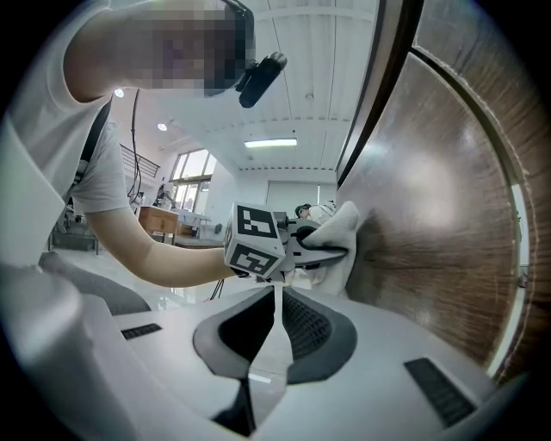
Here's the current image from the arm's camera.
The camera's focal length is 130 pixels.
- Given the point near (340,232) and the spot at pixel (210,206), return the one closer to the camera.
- The point near (340,232)
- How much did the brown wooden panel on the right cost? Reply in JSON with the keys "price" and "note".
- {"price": null, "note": "The cost can't be told from the photo."}
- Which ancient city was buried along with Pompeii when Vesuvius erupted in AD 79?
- Herculaneum
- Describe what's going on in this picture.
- In a fisheye view of a bright white room, a person in a white shirt with a blurred face reaches toward a device bearing a cube with black-and-white markers, beside a shiny brown wood surface.
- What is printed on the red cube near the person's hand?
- The cube is white, with black square marker patterns.
